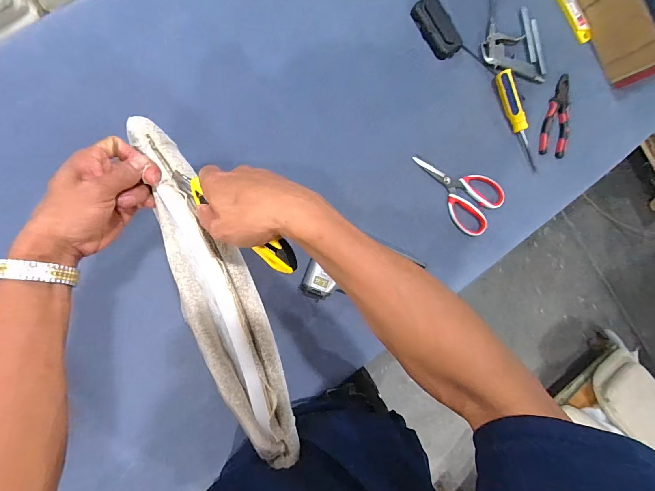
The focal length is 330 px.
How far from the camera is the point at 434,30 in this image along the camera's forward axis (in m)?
0.587

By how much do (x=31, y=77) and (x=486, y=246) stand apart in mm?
819

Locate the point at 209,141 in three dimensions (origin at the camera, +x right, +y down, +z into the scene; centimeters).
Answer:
(-19.2, -16.8, 53.0)

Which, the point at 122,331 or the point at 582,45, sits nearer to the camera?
the point at 122,331

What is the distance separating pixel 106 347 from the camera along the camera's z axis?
525 millimetres

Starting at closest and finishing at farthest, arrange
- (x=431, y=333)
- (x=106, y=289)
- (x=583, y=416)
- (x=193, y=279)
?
(x=431, y=333)
(x=193, y=279)
(x=106, y=289)
(x=583, y=416)

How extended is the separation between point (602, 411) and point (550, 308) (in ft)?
1.378

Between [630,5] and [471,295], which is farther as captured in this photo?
[471,295]

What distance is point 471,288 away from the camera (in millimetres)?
1619

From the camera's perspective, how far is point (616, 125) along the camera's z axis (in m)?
0.702

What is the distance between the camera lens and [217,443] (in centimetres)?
57.4

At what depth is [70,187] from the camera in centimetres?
28.7

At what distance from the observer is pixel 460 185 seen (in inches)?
24.16

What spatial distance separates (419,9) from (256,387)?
2.171ft

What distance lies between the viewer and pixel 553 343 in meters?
1.436

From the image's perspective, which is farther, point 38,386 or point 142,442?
point 142,442

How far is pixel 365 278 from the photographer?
251 millimetres

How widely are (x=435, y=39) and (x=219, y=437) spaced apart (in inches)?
31.86

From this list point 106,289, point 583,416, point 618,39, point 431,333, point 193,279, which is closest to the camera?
point 431,333

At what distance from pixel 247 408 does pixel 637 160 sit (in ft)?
7.198

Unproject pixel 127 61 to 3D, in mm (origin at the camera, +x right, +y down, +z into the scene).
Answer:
(-320, -294, 523)

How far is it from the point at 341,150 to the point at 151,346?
1.540 feet

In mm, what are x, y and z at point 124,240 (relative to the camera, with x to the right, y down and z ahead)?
(-324, -7, 521)
